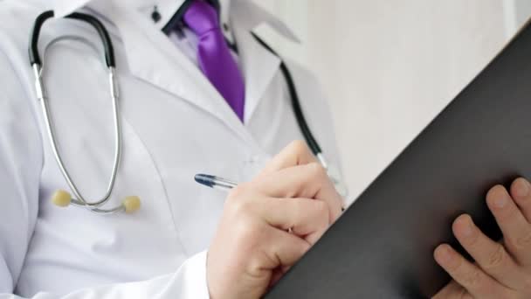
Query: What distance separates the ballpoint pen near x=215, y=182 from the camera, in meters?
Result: 0.916 m.
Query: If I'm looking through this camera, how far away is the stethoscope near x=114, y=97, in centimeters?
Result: 102.9 cm.
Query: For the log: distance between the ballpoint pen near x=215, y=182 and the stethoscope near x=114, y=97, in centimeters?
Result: 19.3 cm.
